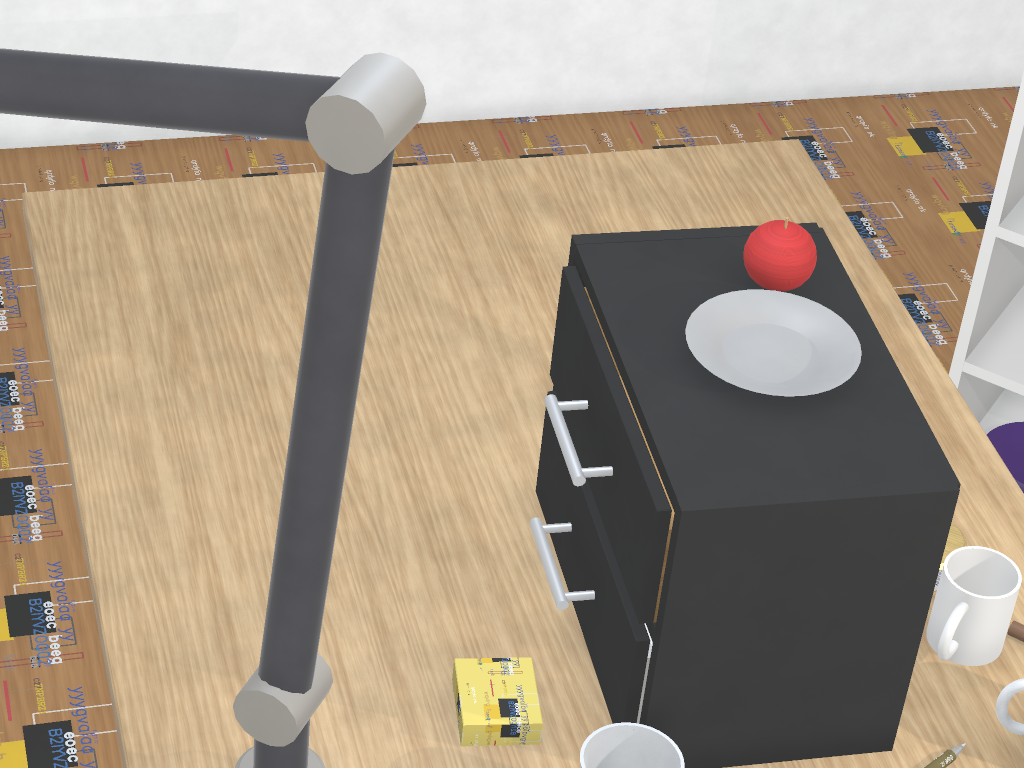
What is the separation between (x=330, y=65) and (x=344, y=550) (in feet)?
7.213

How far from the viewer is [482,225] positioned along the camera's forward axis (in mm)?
2669

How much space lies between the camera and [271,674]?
1.872m

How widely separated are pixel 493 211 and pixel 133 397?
20.10 inches

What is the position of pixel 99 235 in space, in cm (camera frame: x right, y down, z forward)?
(-43.9, -15.8, 259.2)

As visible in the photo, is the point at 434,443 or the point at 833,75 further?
the point at 833,75

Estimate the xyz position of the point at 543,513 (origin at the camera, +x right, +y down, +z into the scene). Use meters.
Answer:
(0.029, 0.121, 2.270)

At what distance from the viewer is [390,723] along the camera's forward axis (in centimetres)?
206.6

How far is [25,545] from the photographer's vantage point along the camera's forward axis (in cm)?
345.1

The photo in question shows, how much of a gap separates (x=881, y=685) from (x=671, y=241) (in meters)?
0.429

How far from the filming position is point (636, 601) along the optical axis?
6.444 feet

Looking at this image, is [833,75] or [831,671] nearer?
[831,671]

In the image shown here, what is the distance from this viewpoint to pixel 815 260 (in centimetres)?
208.7

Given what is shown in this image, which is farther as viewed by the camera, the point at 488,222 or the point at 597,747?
the point at 488,222

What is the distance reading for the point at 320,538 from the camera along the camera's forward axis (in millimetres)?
1780

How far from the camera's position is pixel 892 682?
6.680 ft

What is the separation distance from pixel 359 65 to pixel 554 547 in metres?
0.769
